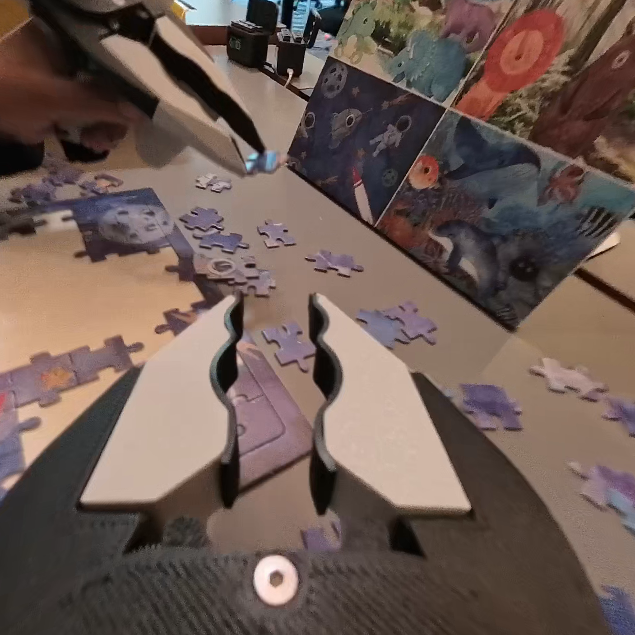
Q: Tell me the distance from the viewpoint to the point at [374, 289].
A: 30.7 centimetres.
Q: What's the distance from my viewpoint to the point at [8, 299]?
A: 22.5 centimetres.
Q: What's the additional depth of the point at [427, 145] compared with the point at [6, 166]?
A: 7.9 centimetres.
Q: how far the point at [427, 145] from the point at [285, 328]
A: 20.6 centimetres.
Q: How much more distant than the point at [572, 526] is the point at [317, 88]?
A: 19.3 centimetres.
